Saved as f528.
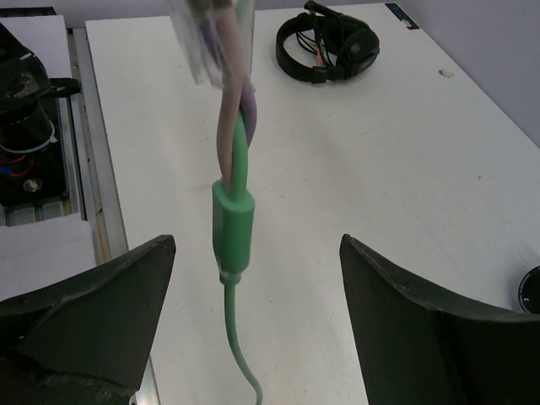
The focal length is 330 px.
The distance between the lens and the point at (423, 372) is 7 cm.
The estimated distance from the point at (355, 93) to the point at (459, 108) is 20 cm.
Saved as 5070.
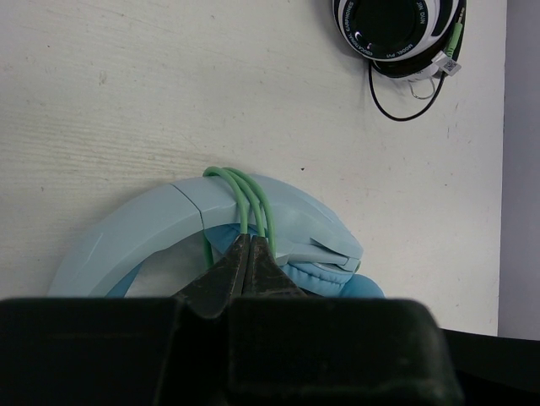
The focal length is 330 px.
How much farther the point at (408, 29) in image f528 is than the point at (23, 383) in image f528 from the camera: 68 cm.
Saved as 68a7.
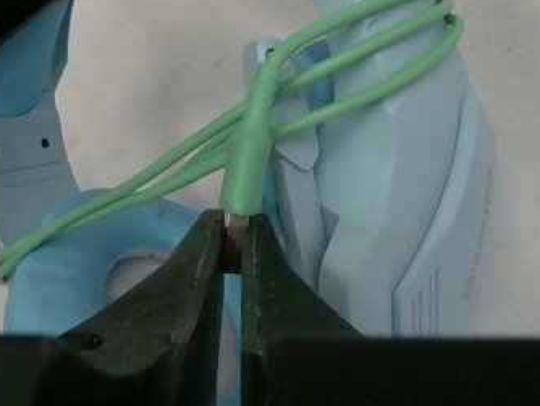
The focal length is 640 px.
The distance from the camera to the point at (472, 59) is 25 cm.
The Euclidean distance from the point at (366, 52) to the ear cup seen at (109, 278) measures 12 cm.
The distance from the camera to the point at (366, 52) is 14 cm.
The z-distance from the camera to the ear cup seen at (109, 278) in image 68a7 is 21 cm.
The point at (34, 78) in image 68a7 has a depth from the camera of 24 cm.
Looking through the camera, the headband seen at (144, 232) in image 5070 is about 14 cm away.
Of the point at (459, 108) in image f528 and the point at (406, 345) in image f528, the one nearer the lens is the point at (406, 345) in image f528.
